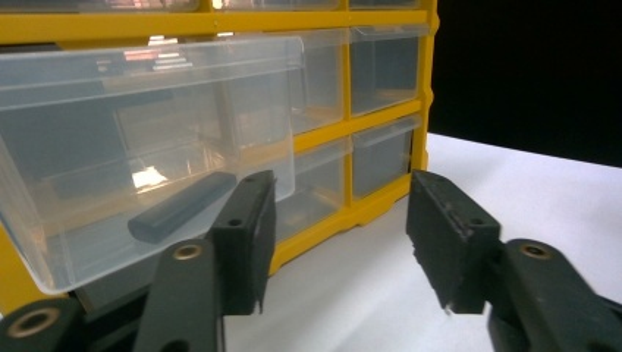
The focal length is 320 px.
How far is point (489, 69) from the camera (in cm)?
87.3
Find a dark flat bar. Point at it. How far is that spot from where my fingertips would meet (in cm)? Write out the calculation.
Where the fingertips would meet: at (338, 197), depth ~ 11.4 cm
Dark flat bar: at (182, 206), depth ~ 14.5 cm
Ahead = object depth - fingertip depth = 14.5 - 11.4 = 3.1 cm
Right of the fingertips ~ -6.9 cm
Down from the fingertips ~ 0.6 cm
Distance = sqrt(ahead**2 + right**2 + down**2) = sqrt(3.1**2 + (-6.9)**2 + 0.6**2) = 7.6 cm
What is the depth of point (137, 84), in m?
0.102
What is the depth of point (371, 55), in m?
0.302
